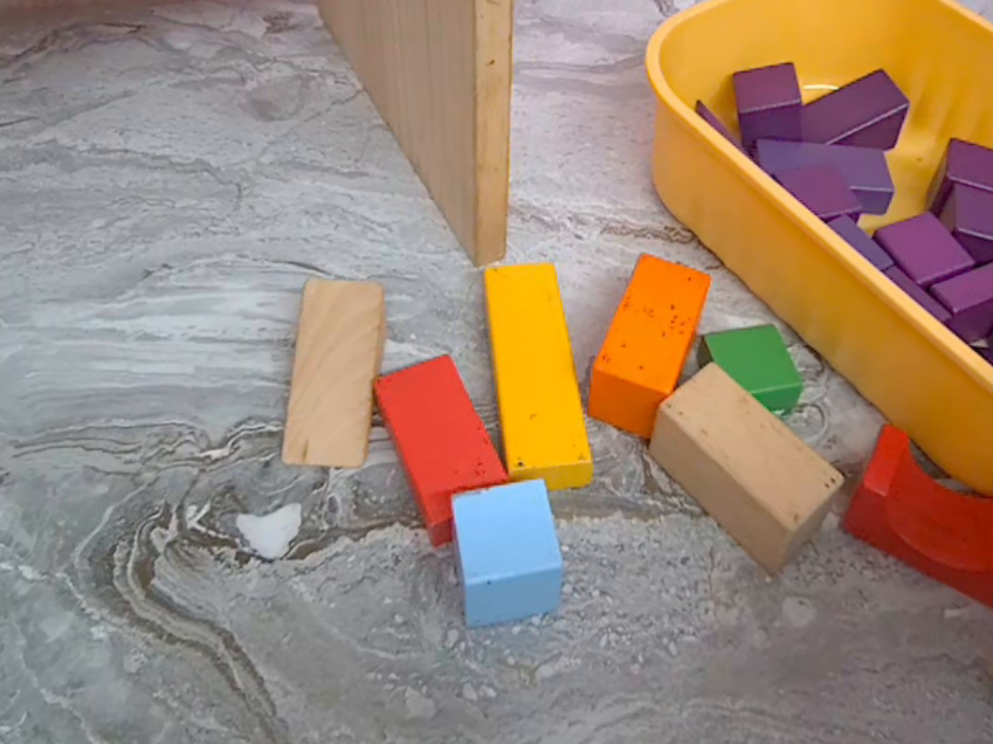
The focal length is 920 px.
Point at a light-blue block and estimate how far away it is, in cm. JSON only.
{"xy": [508, 532], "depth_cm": 28.4}
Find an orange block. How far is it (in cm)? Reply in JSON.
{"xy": [644, 350], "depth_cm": 33.3}
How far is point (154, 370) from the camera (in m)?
0.348
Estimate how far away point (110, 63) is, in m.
0.465
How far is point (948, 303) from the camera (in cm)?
35.5
